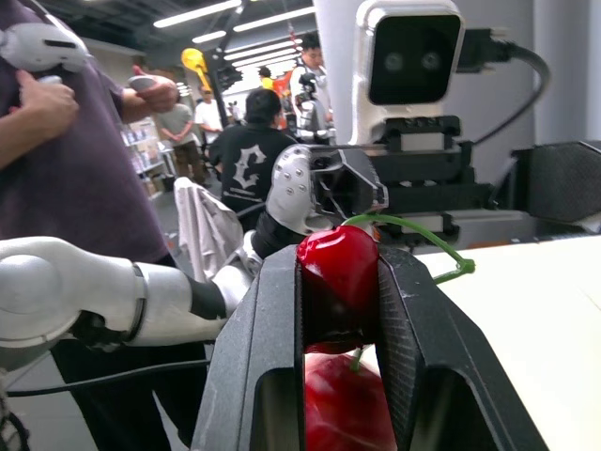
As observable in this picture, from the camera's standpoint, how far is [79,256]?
255 mm

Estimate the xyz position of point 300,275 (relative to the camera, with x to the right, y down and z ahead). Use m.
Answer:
(0.000, 0.010, 0.080)

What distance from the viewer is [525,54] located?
177 millimetres

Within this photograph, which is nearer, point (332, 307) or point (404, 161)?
point (332, 307)

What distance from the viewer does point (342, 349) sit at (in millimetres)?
85

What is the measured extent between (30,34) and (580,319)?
98.6 centimetres

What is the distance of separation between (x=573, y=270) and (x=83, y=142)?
93.8cm

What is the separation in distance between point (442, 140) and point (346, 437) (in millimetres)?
134

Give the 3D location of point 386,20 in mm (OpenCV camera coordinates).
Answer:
(37, -92, 161)

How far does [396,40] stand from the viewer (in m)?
0.163

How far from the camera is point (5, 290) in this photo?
8.40 inches

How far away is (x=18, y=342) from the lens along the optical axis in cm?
22.3

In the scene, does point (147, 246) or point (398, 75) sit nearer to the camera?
point (398, 75)

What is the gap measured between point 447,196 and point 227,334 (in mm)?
138

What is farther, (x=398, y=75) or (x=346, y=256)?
(x=398, y=75)

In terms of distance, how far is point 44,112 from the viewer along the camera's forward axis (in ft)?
2.030

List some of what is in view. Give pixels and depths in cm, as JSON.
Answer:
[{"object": "cherry", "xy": [338, 258], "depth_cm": 8.3}]

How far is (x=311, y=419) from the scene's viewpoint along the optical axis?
91 mm
